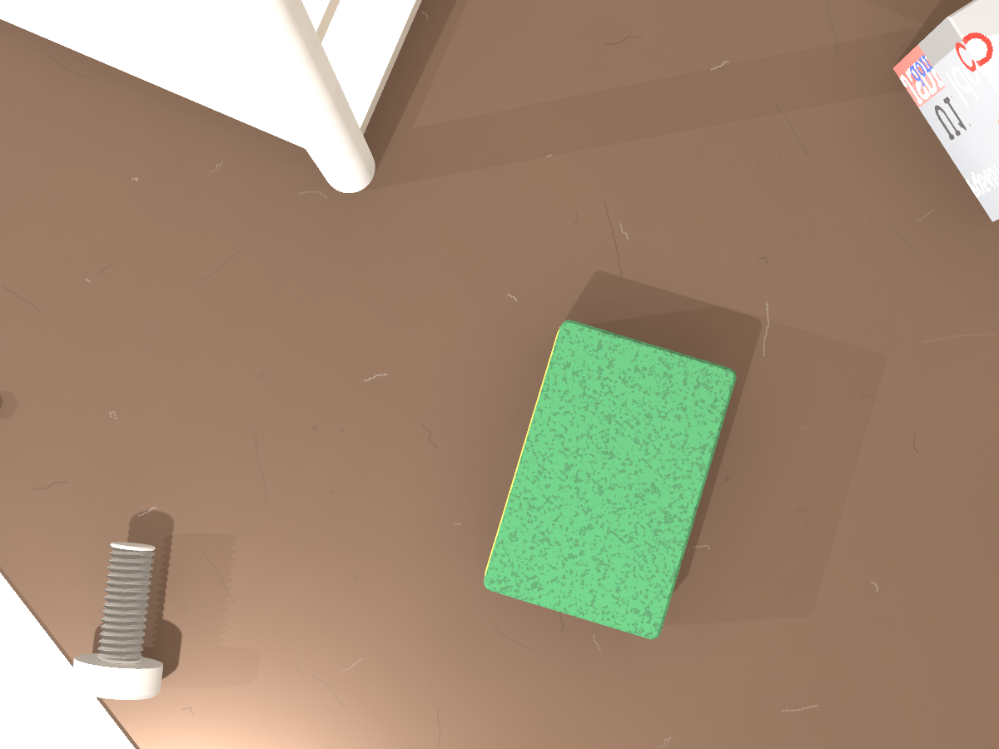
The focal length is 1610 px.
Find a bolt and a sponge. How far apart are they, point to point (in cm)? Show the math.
Bolt: pixel (121, 632), depth ≈ 55.5 cm
Sponge: pixel (609, 479), depth ≈ 54.1 cm
Difference in the image plane ≈ 17.6 cm
Depth difference = 55.5 - 54.1 = 1.4 cm
Total distance = √(difference in the image plane² + depth difference²) = √(17.6² + 1.4²) = 17.7 cm
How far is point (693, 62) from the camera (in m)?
0.584
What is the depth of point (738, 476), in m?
0.578
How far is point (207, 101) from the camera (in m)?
0.571
